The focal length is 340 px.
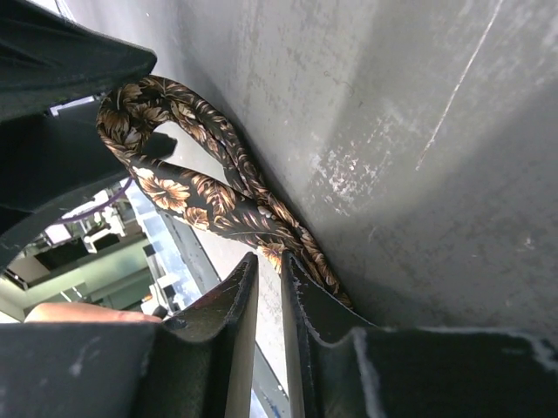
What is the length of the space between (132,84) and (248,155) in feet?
0.195

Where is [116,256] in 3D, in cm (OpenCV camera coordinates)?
(-188.1, 51.6, 393.3)

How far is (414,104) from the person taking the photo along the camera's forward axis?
0.224ft

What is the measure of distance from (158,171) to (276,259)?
0.060 metres

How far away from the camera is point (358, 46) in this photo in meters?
0.074

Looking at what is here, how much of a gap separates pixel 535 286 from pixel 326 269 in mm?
68

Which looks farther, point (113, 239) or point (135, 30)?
point (113, 239)

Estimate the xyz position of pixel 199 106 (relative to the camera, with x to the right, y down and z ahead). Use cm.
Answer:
(-3.4, -4.6, 14.7)

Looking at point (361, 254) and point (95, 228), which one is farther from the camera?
point (95, 228)

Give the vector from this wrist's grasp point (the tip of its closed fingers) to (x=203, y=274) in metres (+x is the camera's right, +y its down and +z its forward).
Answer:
(-0.076, 0.046, 0.213)

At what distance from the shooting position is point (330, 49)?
0.082m

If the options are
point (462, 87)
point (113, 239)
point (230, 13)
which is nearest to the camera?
point (462, 87)

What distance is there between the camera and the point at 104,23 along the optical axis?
312 mm

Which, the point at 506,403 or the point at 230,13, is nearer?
the point at 506,403

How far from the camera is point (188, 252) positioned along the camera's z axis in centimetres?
38.7

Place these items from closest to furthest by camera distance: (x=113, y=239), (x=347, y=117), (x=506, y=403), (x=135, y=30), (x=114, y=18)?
1. (x=506, y=403)
2. (x=347, y=117)
3. (x=135, y=30)
4. (x=114, y=18)
5. (x=113, y=239)

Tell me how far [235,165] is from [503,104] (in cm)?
10.4

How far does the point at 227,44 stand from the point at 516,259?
4.42 inches

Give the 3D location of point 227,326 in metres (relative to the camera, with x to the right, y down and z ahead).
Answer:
(-0.011, 0.024, 0.072)

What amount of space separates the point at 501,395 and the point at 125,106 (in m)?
0.159

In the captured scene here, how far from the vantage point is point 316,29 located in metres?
0.083

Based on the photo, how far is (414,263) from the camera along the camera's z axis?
0.284 feet

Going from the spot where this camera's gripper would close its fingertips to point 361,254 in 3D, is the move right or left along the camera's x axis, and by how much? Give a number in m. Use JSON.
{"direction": "right", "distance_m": 0.029}

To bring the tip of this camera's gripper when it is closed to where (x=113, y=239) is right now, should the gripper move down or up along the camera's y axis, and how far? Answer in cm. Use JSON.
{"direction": "down", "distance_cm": 28.1}

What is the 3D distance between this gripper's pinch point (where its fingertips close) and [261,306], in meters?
0.091

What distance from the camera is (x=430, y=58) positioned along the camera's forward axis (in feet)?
0.202

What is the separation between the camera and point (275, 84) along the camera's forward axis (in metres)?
0.108
